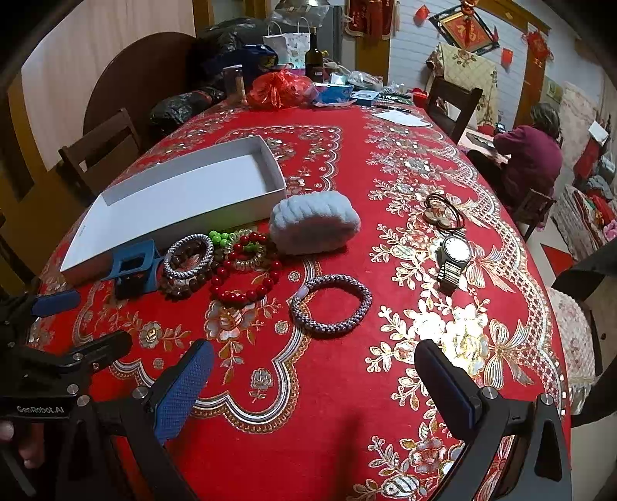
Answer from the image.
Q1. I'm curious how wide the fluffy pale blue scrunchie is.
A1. about 0.056 m

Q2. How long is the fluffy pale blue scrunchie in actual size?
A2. about 0.080 m

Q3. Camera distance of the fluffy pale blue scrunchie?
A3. about 0.199 m

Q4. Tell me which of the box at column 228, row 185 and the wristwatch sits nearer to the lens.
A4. the wristwatch

